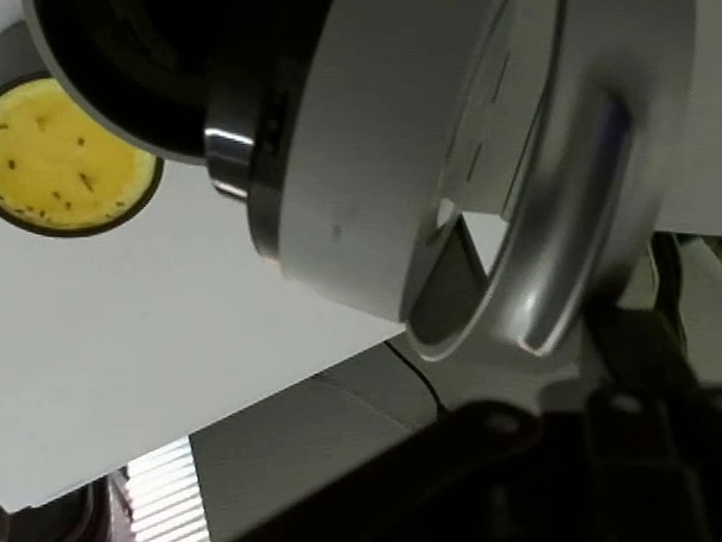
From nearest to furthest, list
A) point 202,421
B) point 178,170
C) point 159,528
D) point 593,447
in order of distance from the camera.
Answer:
point 593,447, point 178,170, point 202,421, point 159,528

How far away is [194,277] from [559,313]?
495 millimetres

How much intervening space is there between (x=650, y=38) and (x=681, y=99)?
0.040ft

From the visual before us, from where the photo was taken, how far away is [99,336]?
24.93 inches

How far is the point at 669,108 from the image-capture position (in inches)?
5.90

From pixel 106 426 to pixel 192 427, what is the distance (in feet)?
0.21

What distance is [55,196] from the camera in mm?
470

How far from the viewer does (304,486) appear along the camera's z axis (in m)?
1.16

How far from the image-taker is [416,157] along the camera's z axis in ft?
0.53

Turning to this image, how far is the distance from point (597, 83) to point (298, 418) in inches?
44.39

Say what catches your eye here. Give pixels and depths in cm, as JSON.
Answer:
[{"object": "grey arched handle", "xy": [631, 51], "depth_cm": 14.9}]

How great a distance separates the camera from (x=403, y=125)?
0.521ft

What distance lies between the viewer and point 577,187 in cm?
14.9

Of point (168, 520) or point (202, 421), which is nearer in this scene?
point (202, 421)

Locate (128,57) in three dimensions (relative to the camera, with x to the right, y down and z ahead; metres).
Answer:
(-0.067, -0.062, 0.265)

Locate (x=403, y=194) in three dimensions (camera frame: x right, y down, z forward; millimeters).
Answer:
(8, -14, 163)

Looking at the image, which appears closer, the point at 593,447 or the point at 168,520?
the point at 593,447

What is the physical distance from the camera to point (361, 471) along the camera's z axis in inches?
4.34
